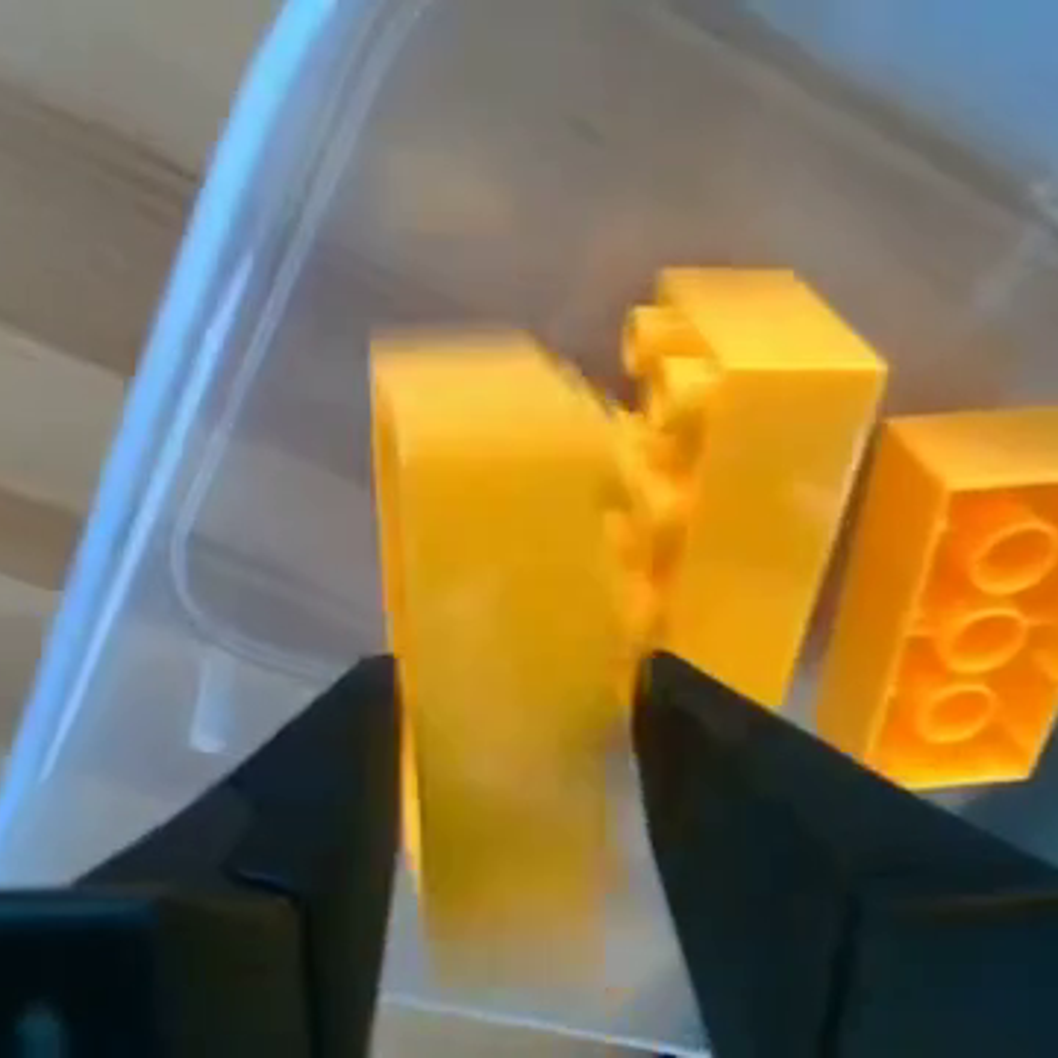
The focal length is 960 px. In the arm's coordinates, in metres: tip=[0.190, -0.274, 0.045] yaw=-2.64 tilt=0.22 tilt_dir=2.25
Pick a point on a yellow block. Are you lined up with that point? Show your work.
Yellow block: at (524, 718)
Where the gripper would land: (527, 696)
Gap right in the image ≈ 0.000 m
Gap up in the image ≈ 0.001 m
Image right, in the arm's axes = (cos(yaw), sin(yaw)) = (cos(-2.64), sin(-2.64)) = (-0.877, -0.481)
Image up, in the arm's axes = (-sin(yaw), cos(yaw)) = (0.481, -0.877)
Move = gap right × image right + gap up × image up = 0.000 × (-0.877, -0.481) + 0.001 × (0.481, -0.877) = (0.000, -0.001) m
Target = tip + move = (0.190, -0.274) + (0.000, -0.001) = (0.190, -0.275) m
Length of the move = √(0.000² + (-0.001)²) = 0.001 m
Lined up (within 0.02 m)? 0.001 < 0.02, so yes
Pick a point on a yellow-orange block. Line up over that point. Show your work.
Yellow-orange block: at (1009, 498)
Where the gripper would land: (527, 696)
Gap right in the image ≈ 0.071 m
Gap up in the image ≈ 0.008 m
Image right, in the arm's axes = (cos(yaw), sin(yaw)) = (cos(-2.64), sin(-2.64)) = (-0.877, -0.481)
Image up, in the arm's axes = (-sin(yaw), cos(yaw)) = (0.481, -0.877)
Move = gap right × image right + gap up × image up = 0.071 × (-0.877, -0.481) + 0.008 × (0.481, -0.877) = (-0.058, -0.041) m
Target = tip + move = (0.190, -0.274) + (-0.058, -0.041) = (0.132, -0.315) m
Length of the move = √((-0.058)² + (-0.041)²) = 0.071 m
Lined up before moving (within 0.02 m)? 0.071 ≥ 0.02, so no
